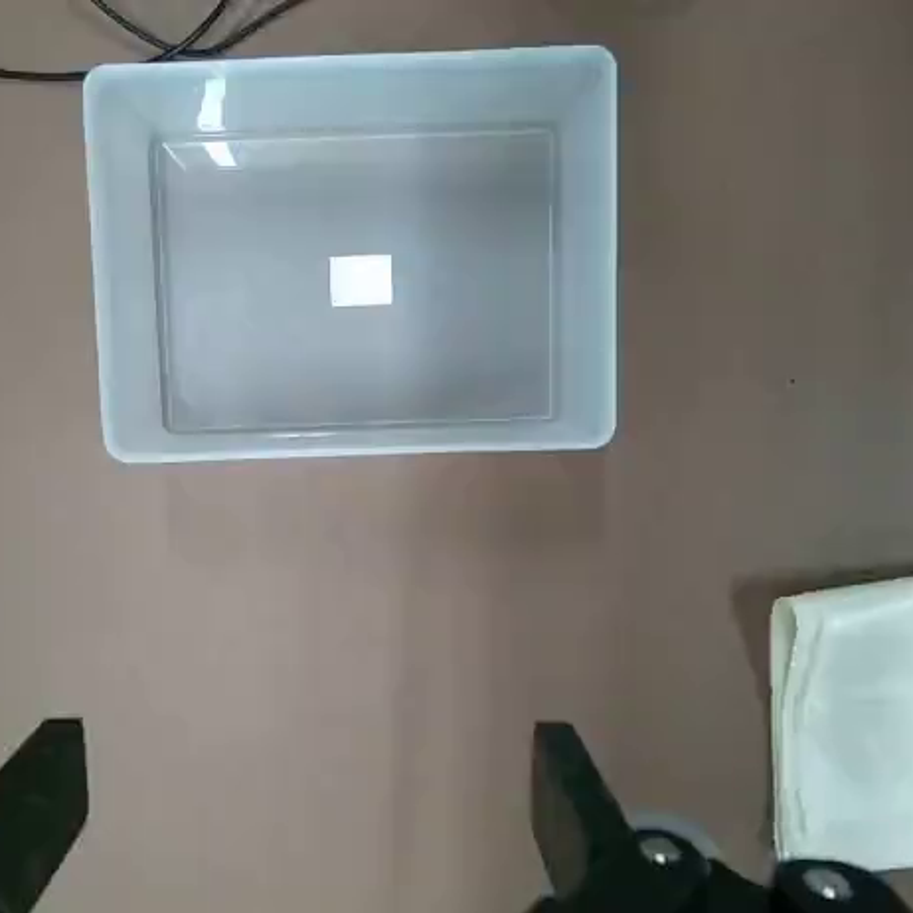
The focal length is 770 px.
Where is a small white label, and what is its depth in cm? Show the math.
Position in the image: (360, 279)
Endpoints: (331, 281), (392, 281)
Size in pixels = 392 − 331 = 61 px
Physical size ≈ 4.5 cm
Depth = focal length × physical size / size in pixels = 770 × 4.5 / 61 = 56.8 cm
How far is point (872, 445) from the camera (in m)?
0.574
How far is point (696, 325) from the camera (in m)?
0.567
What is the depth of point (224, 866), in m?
0.618
